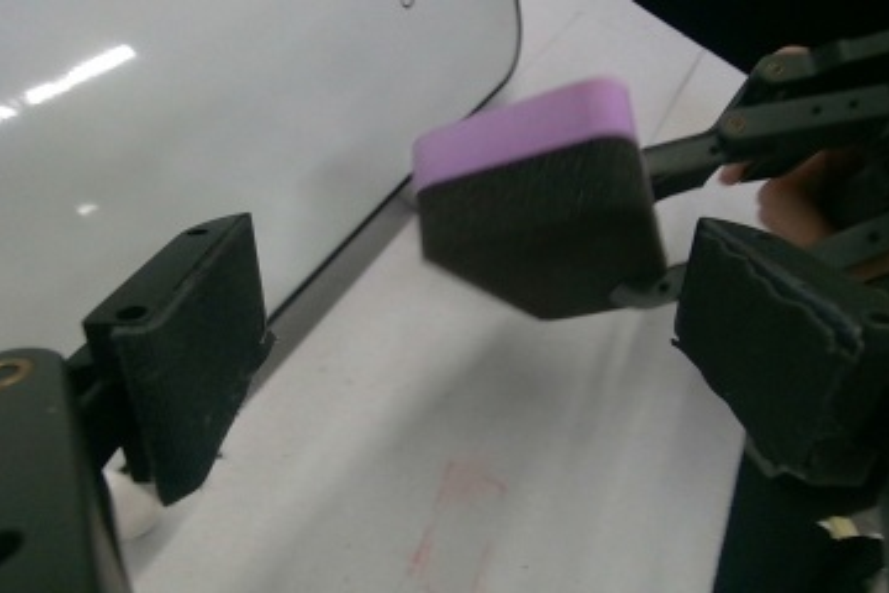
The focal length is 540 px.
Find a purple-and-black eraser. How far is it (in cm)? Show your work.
Location: (537, 203)
Opposite edges: (423, 237), (649, 183)
Span in pixels = √((649 − 423)² + (237 − 183)²) = 232 px
Actual span ≈ 5.9 cm
Depth = focal length × actual span ÷ span in pixels = 540 × 5.9 ÷ 232 = 13.7 cm
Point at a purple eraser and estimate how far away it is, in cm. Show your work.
Location: (584, 112)
Opposite edges: (413, 157), (629, 107)
Span in pixels = √((629 − 413)² + (157 − 107)²) = 222 px
Actual span ≈ 5.8 cm
Depth = focal length × actual span ÷ span in pixels = 540 × 5.8 ÷ 222 = 14.1 cm
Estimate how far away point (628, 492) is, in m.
0.22
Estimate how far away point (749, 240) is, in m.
0.09
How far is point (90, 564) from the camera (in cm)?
4.4
